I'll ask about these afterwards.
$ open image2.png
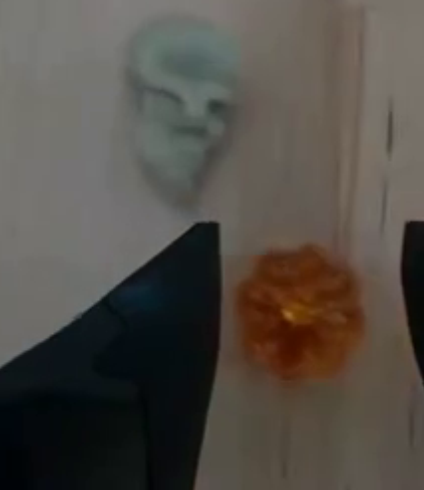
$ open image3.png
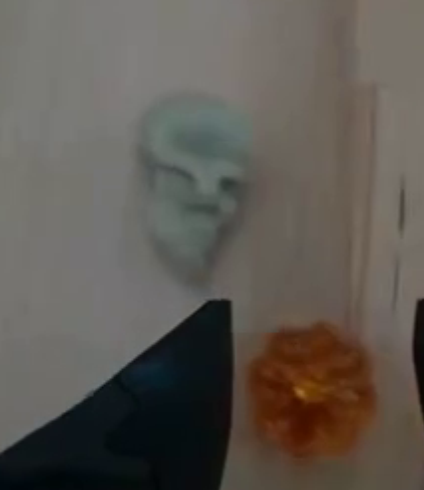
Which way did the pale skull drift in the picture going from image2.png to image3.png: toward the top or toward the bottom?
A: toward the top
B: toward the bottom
B
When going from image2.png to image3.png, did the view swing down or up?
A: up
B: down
A
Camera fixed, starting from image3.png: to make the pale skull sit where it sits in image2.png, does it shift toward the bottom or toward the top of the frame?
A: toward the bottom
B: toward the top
B
